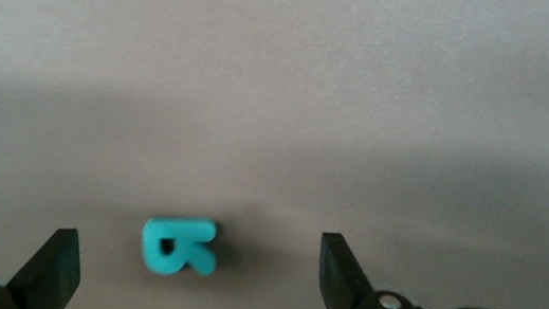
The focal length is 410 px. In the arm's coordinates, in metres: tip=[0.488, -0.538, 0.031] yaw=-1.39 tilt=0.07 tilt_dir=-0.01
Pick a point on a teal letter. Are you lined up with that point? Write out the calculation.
Teal letter: at (179, 248)
Going straight down, the gripper lands at: (203, 228)
Offset right in the picture ≈ -0.012 m
Offset up in the picture ≈ -0.009 m
Picture right, in the arm's axes = (cos(yaw), sin(yaw)) = (cos(-1.39), sin(-1.39)) = (0.180, -0.984)
Picture up, in the arm's axes = (-sin(yaw), cos(yaw)) = (0.984, 0.180)
Move = offset right * picture right + offset up * picture up = -0.012 * (0.180, -0.984) + (-0.009) * (0.984, 0.180) = (-0.011, 0.010) m
Goal = tip + move = (0.488, -0.538) + (-0.011, 0.010) = (0.477, -0.528) m
Distance to move = sqrt((-0.011)^2 + 0.010^2) = 0.015 m
Lined up (within 0.02 m)? 0.015 < 0.02, so yes
